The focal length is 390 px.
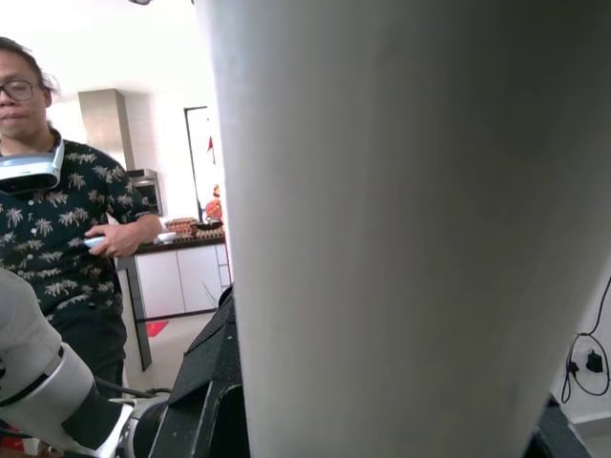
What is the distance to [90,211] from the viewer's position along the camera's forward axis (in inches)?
45.91

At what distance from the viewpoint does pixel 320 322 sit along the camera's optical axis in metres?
0.051

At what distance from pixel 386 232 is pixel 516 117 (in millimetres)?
18

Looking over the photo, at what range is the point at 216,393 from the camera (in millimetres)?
64

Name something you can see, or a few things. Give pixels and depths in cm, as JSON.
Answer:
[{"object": "person", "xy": [62, 224], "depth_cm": 111.7}]

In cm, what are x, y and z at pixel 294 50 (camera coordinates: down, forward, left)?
(-1.9, 4.2, 0.1)

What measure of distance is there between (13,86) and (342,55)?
129.4 cm

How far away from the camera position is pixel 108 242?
112.9 centimetres

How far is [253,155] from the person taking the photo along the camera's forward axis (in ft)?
0.158

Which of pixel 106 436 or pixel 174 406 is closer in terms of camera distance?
pixel 174 406

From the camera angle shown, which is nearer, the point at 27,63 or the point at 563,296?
the point at 563,296

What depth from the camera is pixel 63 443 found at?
29.1 centimetres

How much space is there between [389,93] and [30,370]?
0.329 metres

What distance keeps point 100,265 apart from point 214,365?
1.281 m

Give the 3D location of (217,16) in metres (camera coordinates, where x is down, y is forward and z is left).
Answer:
(-0.025, 0.045, 0.011)

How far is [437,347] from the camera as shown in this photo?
0.165ft

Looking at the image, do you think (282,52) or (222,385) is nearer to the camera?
(282,52)

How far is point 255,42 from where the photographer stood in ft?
0.144
